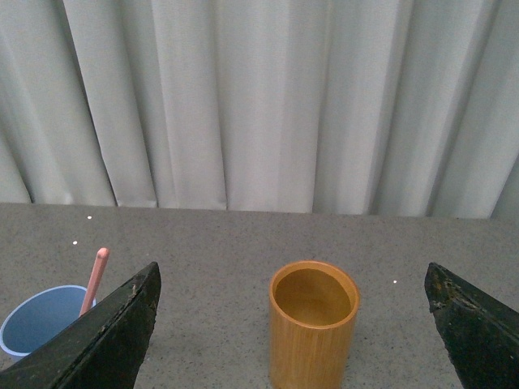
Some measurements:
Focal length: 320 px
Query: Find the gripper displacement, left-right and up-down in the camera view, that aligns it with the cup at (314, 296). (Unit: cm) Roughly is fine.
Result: Move 5 cm right and 19 cm down.
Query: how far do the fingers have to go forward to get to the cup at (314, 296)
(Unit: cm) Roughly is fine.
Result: Roughly 17 cm.
